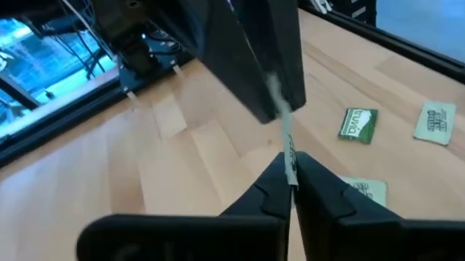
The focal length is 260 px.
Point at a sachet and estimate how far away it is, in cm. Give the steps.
Pixel: (289, 169)
Edges: (273, 72), (298, 189)
Apparent size = sqrt((298 - 273)**2 + (189 - 72)**2) = 120 px
Physical size ~ 4.3 cm
Depth = focal length * physical size / apparent size = 260 * 4.3 / 120 = 9.3 cm
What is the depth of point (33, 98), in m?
1.82
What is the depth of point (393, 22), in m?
1.86
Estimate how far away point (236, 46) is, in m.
0.09
